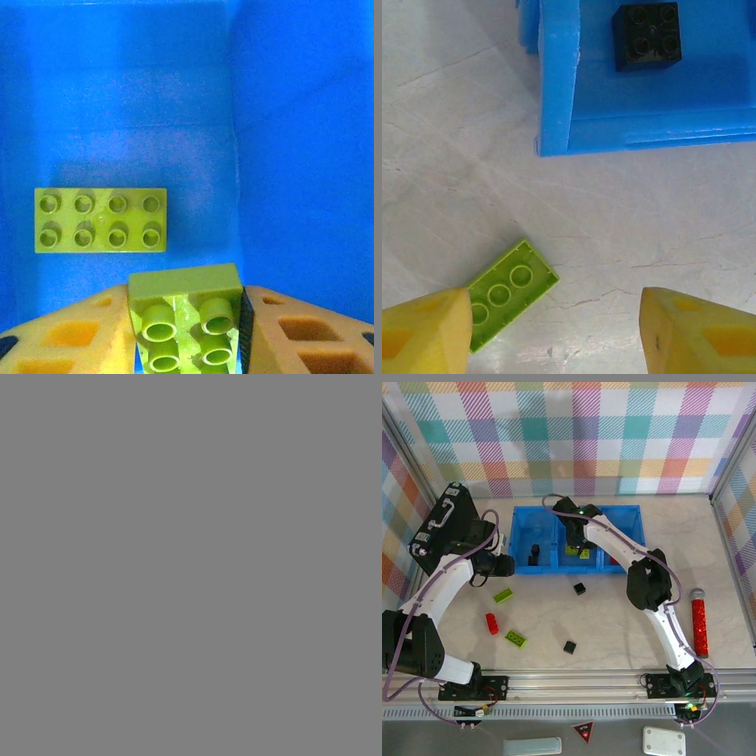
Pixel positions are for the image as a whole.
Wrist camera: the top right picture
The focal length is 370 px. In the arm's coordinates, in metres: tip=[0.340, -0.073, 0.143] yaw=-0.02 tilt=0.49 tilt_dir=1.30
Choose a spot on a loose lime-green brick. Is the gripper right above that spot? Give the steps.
Loose lime-green brick: at (507, 290)
Going straight down, the gripper lands at: (526, 233)
Offset right in the image: about -0.011 m
Offset up in the image: about -0.030 m
Image right, in the arm's axes = (cos(yaw), sin(yaw)) = (cos(-0.02), sin(-0.02)) = (1.000, -0.020)
Image up, in the arm's axes = (-sin(yaw), cos(yaw)) = (0.020, 1.000)
Move = offset right * image right + offset up * image up = -0.011 * (1.000, -0.020) + (-0.030) * (0.020, 1.000) = (-0.012, -0.030) m
New position = tip + move = (0.340, -0.073) + (-0.012, -0.030) = (0.328, -0.103) m
Distance to move = sqrt((-0.012)^2 + (-0.030)^2) = 0.032 m
Lined up (within 0.02 m)? 0.032 >= 0.02, so no
